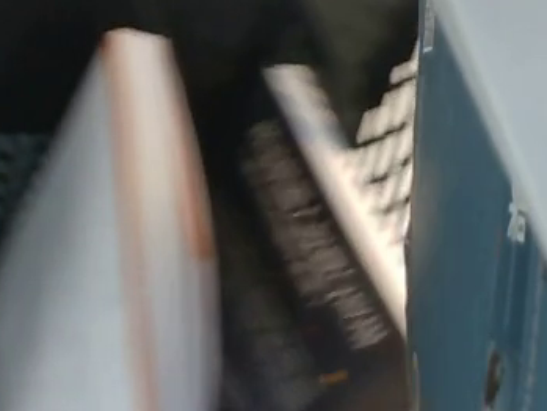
What depth would a depth sensor at the camera report for the spot at pixel (35, 151)?
Options: 7.1 centimetres | 40.9 centimetres | 12.7 centimetres | 22.8 centimetres
40.9 centimetres
The spot at pixel (174, 383) and the spot at pixel (7, 198): how much farther off is the second one?
Options: 7.0 centimetres | 1.5 centimetres | 3.2 centimetres | 15.0 centimetres
15.0 centimetres
Depth to the spot at pixel (132, 176), please.
Options: 14.7 centimetres | 29.1 centimetres
29.1 centimetres
Tell me the distance from the camera to the spot at pixel (188, 204).
Options: 15.4 centimetres | 29.4 centimetres | 8.1 centimetres | 4.2 centimetres
29.4 centimetres
